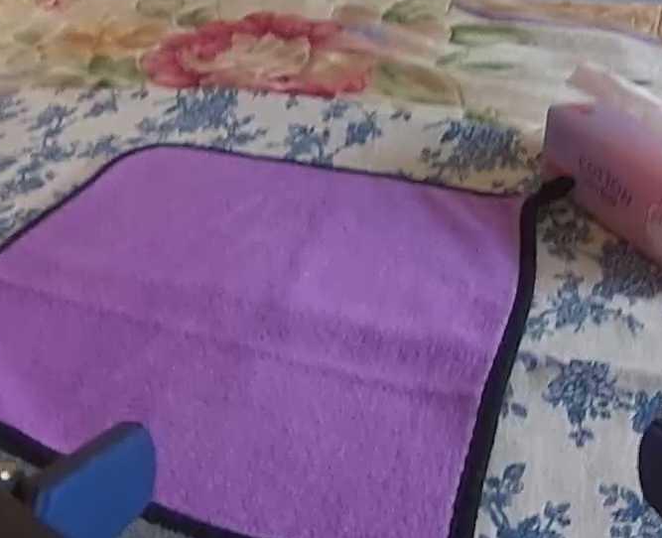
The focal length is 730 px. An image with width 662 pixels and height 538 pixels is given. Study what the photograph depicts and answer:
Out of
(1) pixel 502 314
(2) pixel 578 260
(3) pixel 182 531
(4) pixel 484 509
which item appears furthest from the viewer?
(2) pixel 578 260

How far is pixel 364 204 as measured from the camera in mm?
444

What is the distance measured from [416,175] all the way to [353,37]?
368 mm

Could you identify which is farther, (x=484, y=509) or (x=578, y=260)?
(x=578, y=260)

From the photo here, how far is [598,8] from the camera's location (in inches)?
33.61

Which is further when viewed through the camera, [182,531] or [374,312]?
[374,312]

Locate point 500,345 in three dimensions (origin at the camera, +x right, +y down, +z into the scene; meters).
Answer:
(0.076, 0.035, 0.325)

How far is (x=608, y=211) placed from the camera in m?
0.419

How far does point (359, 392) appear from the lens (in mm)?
306

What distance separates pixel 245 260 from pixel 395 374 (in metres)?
0.116

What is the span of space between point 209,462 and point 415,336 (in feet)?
0.371

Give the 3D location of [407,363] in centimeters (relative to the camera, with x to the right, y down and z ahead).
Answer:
(3.3, 4.2, 32.0)

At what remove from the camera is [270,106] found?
57.6 cm

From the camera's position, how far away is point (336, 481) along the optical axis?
26.6 centimetres

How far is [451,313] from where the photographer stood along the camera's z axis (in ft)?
1.153

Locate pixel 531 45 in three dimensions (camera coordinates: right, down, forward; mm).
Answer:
(222, -252, 777)

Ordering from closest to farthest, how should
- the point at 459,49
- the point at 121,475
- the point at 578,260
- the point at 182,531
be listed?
the point at 121,475
the point at 182,531
the point at 578,260
the point at 459,49

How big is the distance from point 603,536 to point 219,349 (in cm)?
18.2

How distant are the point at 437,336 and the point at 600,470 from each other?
0.098 metres

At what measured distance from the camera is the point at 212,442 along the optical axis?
0.282 meters

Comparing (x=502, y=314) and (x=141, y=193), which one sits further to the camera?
(x=141, y=193)

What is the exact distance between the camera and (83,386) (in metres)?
0.306

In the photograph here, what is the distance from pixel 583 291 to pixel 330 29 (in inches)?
21.44
